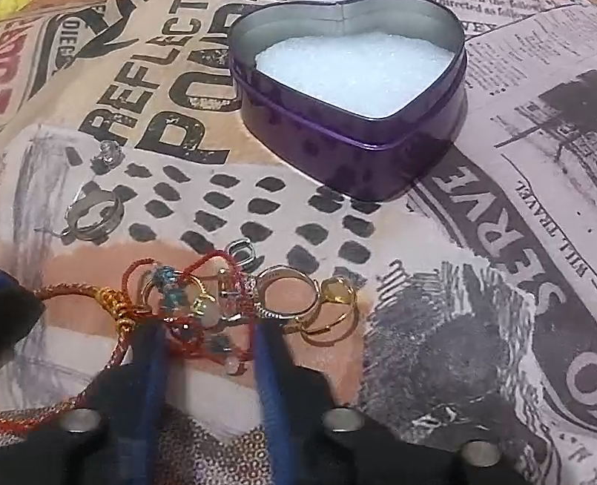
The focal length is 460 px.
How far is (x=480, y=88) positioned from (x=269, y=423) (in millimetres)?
175

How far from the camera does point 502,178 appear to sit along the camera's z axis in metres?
0.155

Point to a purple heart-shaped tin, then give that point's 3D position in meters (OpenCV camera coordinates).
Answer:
(350,87), at (0.021, -0.057, 0.164)

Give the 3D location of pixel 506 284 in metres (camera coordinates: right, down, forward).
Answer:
(0.065, 0.013, 0.131)

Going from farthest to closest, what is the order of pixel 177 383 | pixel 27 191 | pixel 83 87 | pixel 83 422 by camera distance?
pixel 83 87
pixel 27 191
pixel 177 383
pixel 83 422

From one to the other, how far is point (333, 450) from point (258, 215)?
9.7 cm

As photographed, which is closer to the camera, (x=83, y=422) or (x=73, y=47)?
(x=83, y=422)

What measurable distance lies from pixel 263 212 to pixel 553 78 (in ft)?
0.524

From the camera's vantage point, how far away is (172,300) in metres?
0.131

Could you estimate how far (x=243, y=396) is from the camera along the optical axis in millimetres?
111

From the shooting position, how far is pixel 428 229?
14.7cm

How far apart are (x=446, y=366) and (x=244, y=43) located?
147mm

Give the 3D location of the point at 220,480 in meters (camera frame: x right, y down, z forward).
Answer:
(-0.015, 0.053, 0.091)

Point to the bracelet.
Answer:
[70,295]

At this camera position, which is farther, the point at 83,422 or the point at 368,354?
the point at 368,354

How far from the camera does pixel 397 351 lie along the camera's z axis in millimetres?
123

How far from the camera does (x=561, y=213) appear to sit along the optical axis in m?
0.142

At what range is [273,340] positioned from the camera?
109 millimetres

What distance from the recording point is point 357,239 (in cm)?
14.8
